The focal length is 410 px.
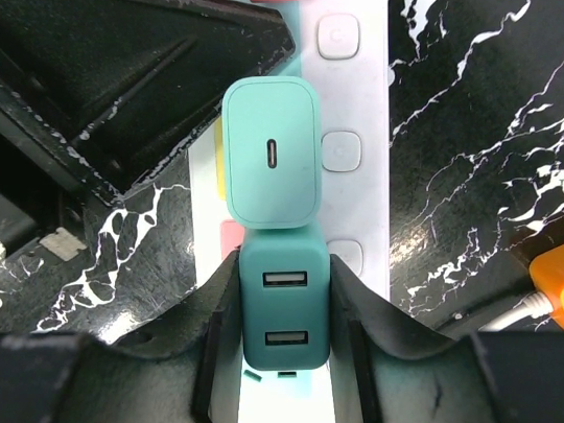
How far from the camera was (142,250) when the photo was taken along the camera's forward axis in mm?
251

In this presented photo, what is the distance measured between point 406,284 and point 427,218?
45mm

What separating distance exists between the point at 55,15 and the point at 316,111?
71 millimetres

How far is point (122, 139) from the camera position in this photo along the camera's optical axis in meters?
0.124

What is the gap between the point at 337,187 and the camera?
164 millimetres

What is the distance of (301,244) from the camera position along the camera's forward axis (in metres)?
0.116

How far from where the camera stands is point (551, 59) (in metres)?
0.203

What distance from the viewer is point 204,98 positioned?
0.133m

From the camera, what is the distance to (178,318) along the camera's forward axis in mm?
87

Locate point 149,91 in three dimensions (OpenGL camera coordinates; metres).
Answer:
(-0.040, 0.036, -0.123)

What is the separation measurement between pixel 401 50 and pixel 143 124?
0.140 meters

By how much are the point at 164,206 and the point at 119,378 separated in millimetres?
200

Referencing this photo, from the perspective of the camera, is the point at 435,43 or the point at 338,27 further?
the point at 435,43

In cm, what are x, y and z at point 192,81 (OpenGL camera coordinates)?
(-2.8, 4.1, -12.9)

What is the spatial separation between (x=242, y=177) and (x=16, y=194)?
0.056 m

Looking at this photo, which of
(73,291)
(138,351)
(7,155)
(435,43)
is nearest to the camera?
(138,351)

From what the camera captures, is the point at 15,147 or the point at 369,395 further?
the point at 15,147

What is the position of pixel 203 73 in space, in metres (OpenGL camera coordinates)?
(-0.025, 0.044, -0.130)

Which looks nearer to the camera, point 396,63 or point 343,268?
point 343,268

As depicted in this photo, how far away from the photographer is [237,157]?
0.368 ft

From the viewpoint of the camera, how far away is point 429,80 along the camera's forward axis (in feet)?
0.685

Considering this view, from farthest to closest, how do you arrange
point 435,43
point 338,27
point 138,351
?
point 435,43
point 338,27
point 138,351
